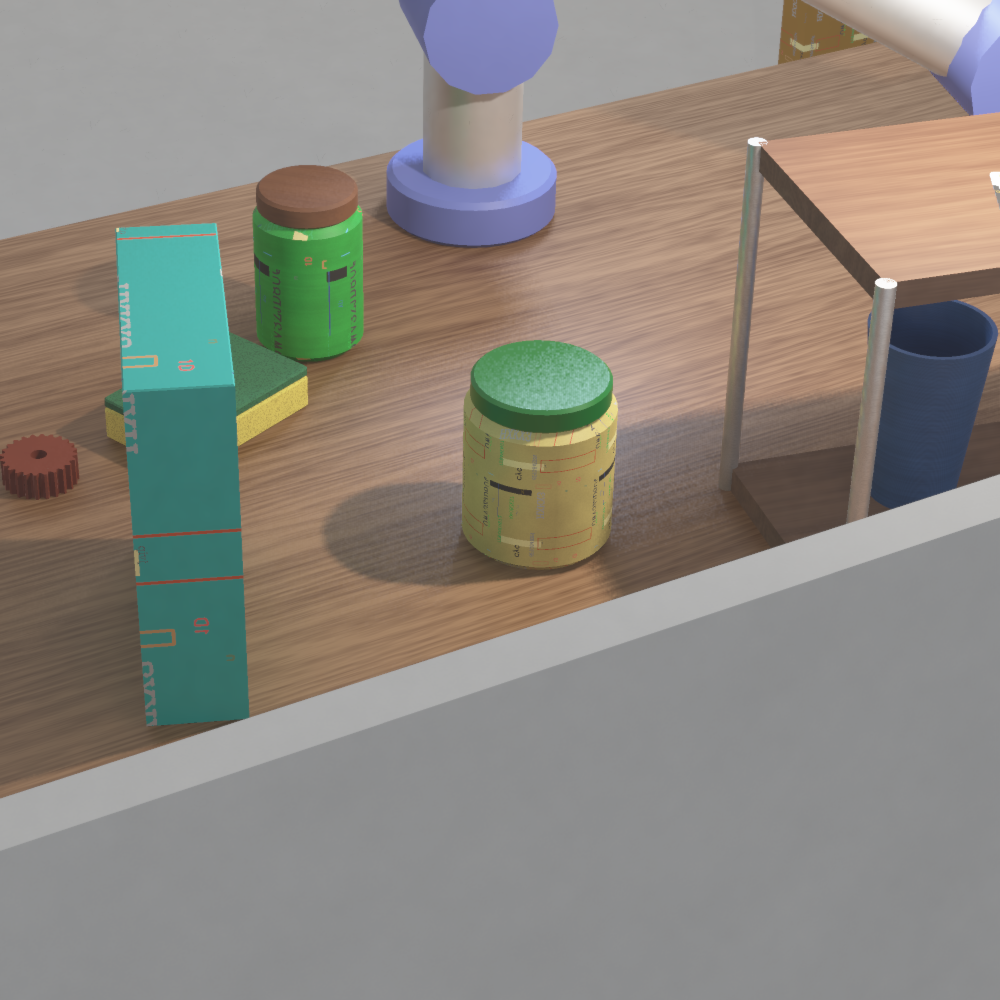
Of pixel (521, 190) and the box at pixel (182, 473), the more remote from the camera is pixel (521, 190).
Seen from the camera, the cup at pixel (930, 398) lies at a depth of 1.39 m.
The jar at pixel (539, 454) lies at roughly 1.36 m from the camera.
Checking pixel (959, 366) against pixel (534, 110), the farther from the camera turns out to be pixel (534, 110).
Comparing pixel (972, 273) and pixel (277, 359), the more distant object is pixel (277, 359).
